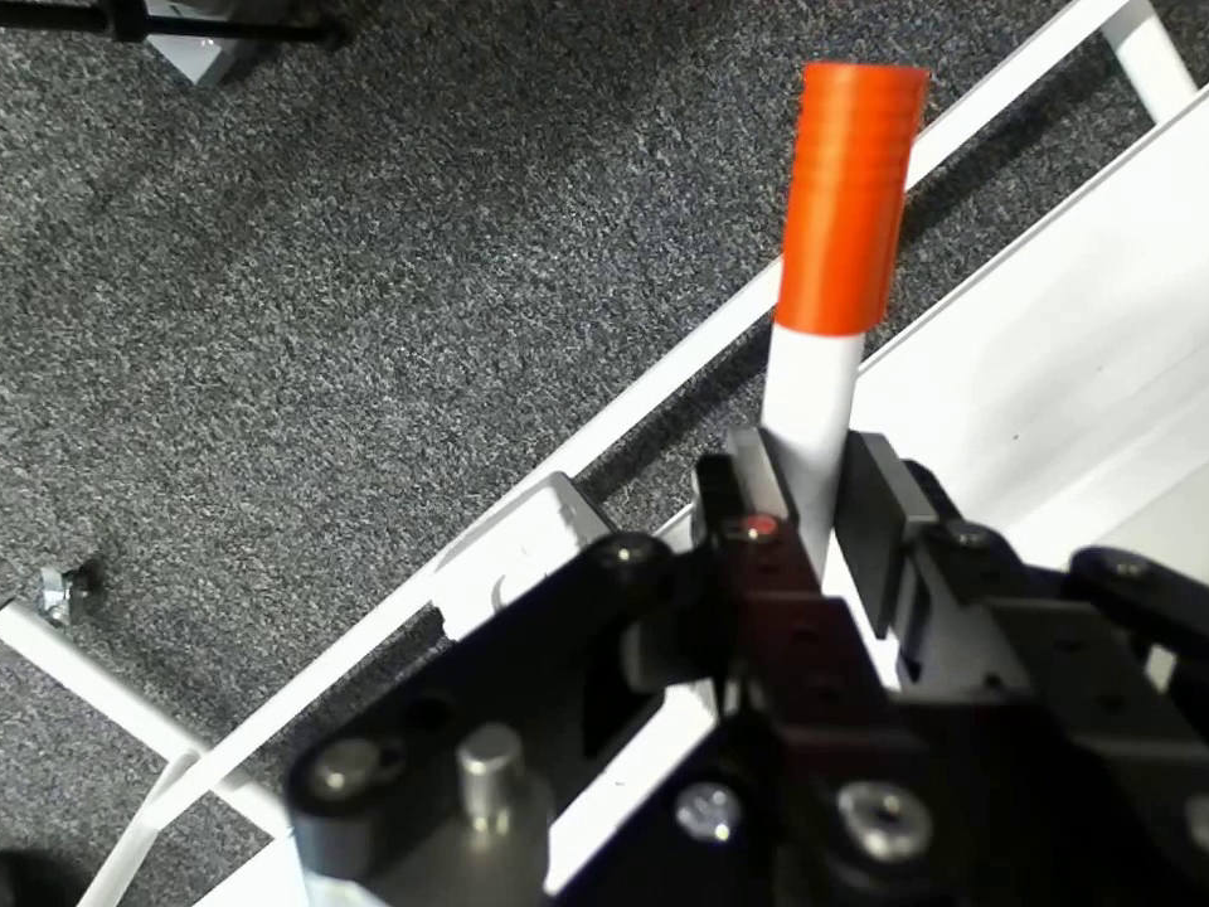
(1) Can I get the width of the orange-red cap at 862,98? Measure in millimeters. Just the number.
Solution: 19
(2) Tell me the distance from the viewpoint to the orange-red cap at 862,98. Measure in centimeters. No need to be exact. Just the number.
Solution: 14
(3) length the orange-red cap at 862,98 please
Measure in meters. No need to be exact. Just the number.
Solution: 0.04
